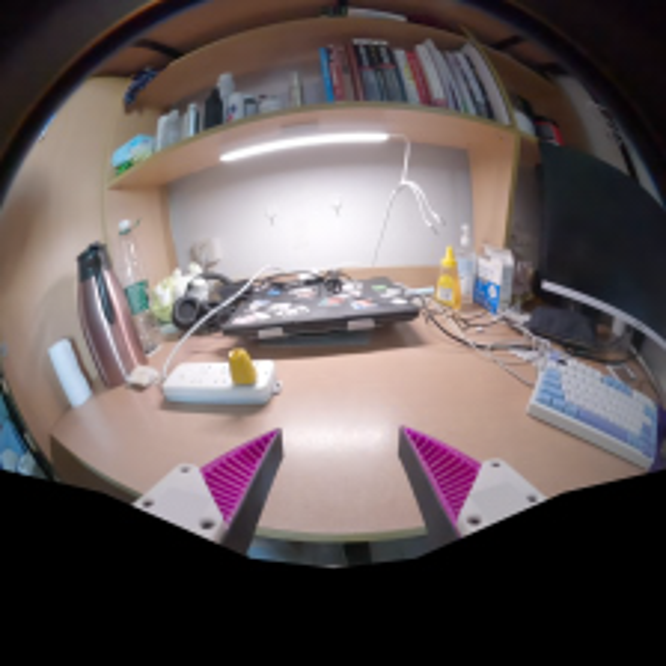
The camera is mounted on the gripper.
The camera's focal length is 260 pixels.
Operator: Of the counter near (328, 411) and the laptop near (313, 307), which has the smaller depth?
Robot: The counter.
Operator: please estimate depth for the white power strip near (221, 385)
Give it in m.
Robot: 0.331 m.
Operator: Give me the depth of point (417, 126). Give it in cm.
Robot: 42.9 cm.
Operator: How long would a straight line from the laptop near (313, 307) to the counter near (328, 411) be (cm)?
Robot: 22.8 cm.
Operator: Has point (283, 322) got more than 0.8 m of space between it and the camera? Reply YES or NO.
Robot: NO.
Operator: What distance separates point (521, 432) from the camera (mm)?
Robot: 231 mm.
